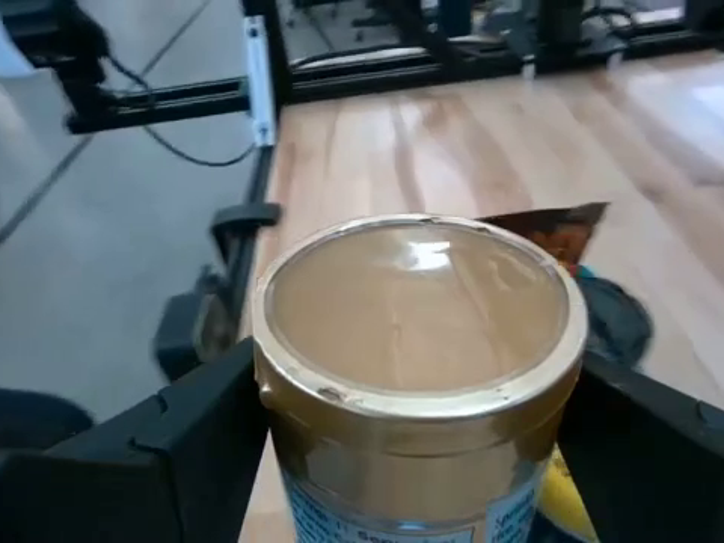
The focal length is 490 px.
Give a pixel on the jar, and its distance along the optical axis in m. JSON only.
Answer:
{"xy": [418, 325], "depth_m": 0.086}

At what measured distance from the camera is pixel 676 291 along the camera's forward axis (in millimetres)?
315

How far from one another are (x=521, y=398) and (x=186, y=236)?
201.7 centimetres

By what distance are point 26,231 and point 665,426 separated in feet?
8.387

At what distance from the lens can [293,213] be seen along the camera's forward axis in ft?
1.447

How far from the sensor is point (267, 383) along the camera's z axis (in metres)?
0.079

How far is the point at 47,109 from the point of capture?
3.294 m

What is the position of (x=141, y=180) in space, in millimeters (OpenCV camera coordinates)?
(-1063, -439, 2361)

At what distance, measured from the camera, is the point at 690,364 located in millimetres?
273

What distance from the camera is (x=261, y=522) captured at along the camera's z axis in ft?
0.773

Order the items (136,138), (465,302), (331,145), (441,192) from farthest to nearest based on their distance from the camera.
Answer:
(136,138), (331,145), (441,192), (465,302)

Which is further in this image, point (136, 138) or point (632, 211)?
point (136, 138)

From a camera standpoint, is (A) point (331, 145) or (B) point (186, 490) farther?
(A) point (331, 145)

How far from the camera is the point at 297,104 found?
0.632m

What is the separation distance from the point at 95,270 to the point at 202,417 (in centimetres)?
202.3

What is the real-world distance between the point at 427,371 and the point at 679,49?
730 mm

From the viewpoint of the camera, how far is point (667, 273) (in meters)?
0.328

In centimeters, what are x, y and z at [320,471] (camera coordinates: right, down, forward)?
(-0.7, 3.2, 7.8)
